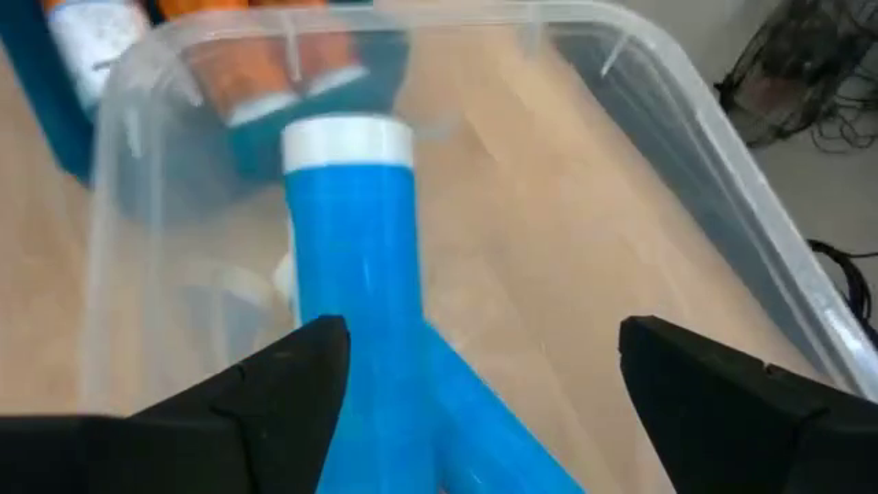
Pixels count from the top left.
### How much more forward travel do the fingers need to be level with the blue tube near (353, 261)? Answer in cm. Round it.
Around 3 centimetres forward.

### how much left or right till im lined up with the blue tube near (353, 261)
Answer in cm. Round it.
Close to 4 centimetres left.

